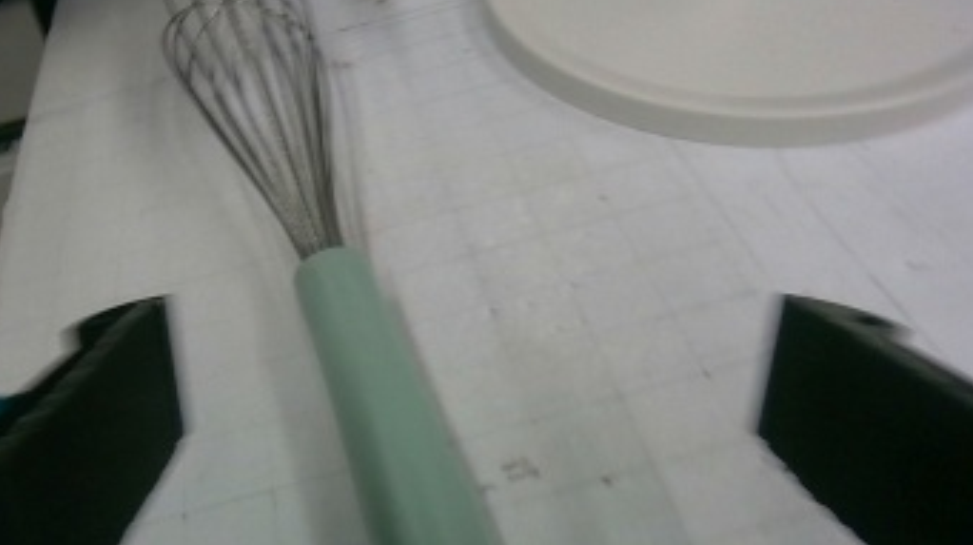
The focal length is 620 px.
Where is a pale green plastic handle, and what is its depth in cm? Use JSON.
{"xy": [435, 532], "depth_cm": 12.8}
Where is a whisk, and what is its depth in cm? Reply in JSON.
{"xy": [241, 47], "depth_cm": 28.3}
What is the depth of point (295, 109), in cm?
25.1
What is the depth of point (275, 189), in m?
0.227
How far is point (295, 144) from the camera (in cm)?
23.9
